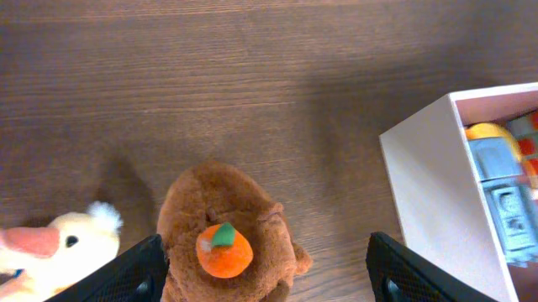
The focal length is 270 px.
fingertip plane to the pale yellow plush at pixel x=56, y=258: 0.050m
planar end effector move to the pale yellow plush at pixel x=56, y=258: Left: 0.131m and down: 0.061m
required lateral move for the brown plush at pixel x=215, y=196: Left
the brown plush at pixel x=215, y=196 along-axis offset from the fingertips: 0.051m
